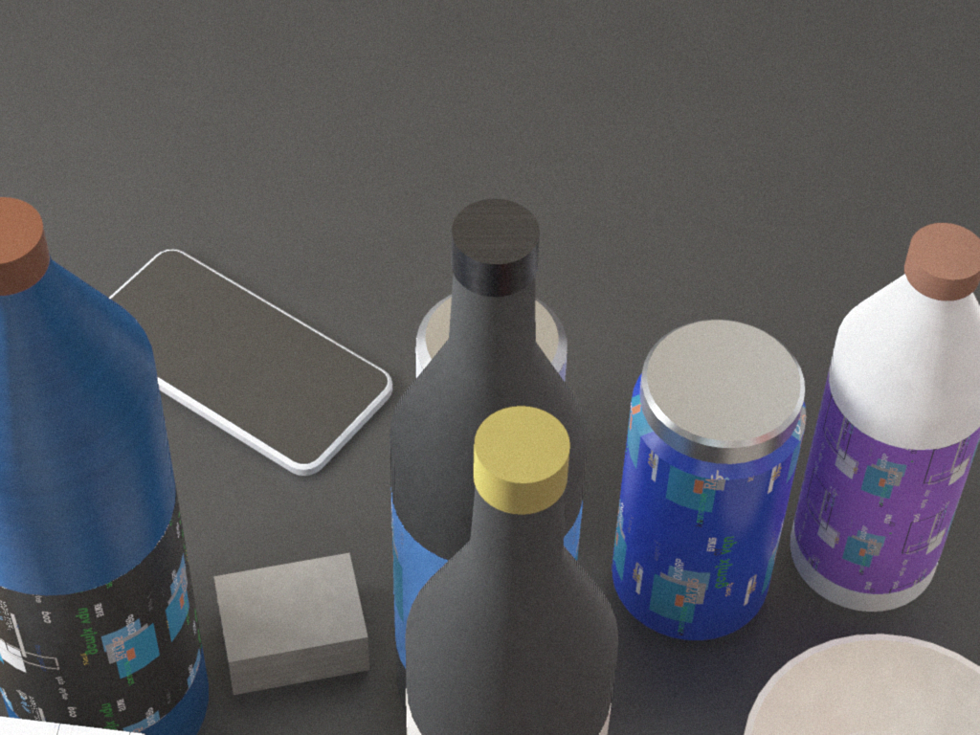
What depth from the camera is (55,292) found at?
2.374ft

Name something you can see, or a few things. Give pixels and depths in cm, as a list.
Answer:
- bottle (895, 431): 87.8 cm

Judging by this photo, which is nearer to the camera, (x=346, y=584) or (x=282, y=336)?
(x=346, y=584)

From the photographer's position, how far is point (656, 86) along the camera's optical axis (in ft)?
3.929

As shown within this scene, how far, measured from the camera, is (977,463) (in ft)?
3.407

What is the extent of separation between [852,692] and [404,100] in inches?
17.17

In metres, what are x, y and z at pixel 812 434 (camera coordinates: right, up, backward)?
(0.159, -0.033, -1.047)

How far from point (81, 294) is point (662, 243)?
45.2cm

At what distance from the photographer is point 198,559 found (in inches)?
39.17

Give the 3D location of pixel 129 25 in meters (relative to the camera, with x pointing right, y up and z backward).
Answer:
(-0.207, 0.197, -1.220)

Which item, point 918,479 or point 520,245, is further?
point 918,479

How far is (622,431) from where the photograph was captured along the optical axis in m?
1.046

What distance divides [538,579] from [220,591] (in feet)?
0.935

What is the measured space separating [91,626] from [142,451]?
9.1 centimetres

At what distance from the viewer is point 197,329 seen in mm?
1071

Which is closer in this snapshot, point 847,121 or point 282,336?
point 282,336

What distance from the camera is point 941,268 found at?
0.834 meters

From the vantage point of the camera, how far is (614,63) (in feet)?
3.965
